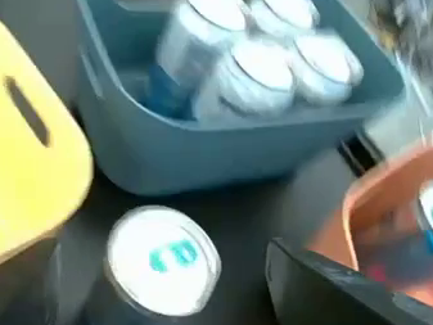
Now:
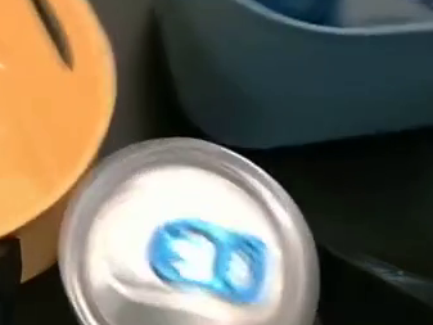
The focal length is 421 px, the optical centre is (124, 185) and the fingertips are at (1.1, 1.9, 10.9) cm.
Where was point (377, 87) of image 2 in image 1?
[218, 156]
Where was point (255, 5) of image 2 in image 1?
[151, 113]
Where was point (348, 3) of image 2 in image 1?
[197, 107]
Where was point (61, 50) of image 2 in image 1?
[39, 134]
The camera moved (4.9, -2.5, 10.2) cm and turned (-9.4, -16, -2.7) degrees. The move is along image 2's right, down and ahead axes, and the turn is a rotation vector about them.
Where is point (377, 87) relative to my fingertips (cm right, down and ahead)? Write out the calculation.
Match in image 1: (218, 156)
Lens distortion: small, but there's too little parallax to triangulate reliably
Estimated depth ≈ 17.6 cm
Right of the camera = (x - centre x) * depth / focal length = (377 - 124) * 17.6 / 421 = 10.6 cm
Down from the camera = (y - centre y) * depth / focal length = (87 - 185) * 17.6 / 421 = -4.1 cm
Offset = (right, down, depth) - fingertips = (10.6, -4.1, 17.6) - (1.1, 1.9, 10.9) = (9.5, -6.0, 6.7) cm
Is that point where the fingertips would close? no
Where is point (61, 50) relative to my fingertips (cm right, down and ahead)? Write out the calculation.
Match in image 1: (39, 134)
Lens distortion: small
With the camera's turn undone = (39, 134) rotated by (9.4, 16, 2.7) degrees = (161, 62)
Shift in x = 161 - 61 = 100 px
Pixels from centre = 161 - 124 = 37 px
Depth = (focal length * move right - pixels from centre * move ahead) / shift = (421 * 4.9 - 37 * 10.2) / 100 = (2062.9 - 377.4) / 100 = 1685.5 / 100 = 16.9 cm
Right of the camera = (x - centre x) * depth / focal length = (61 - 124) * 16.9 / 421 = -2.5 cm
Down from the camera = (y - centre y) * depth / focal length = (50 - 185) * 16.9 / 421 = -5.4 cm
Offset = (right, down, depth) - fingertips = (-2.5, -5.4, 16.9) - (1.1, 1.9, 10.9) = (-3.6, -7.3, 6.0) cm
Is that point where the fingertips would close? no
